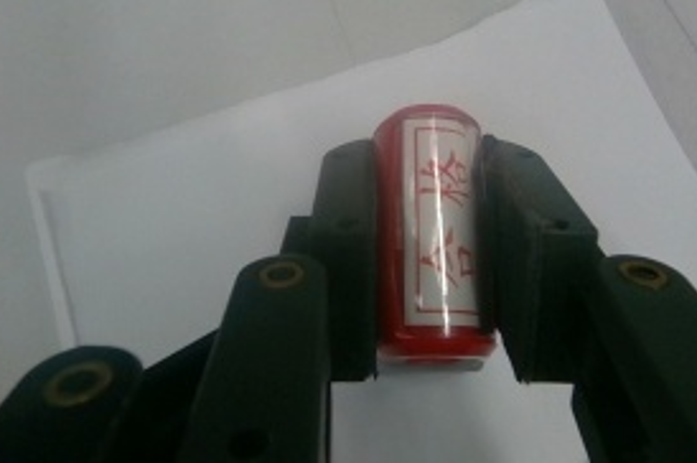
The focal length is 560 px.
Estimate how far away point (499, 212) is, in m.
0.087
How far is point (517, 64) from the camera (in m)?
0.145
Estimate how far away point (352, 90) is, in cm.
14.5
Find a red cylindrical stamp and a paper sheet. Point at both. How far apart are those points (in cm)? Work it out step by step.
Red cylindrical stamp: pixel (428, 136), depth ≈ 9.5 cm
Paper sheet: pixel (164, 209), depth ≈ 13.5 cm
Gap in the image plane ≈ 6.3 cm
Depth gap = 13.5 - 9.5 = 4.0 cm
Straight-line distance = sqrt(gap in the image plane^2 + depth gap^2) = sqrt(6.3^2 + 4.0^2) = 7.5 cm
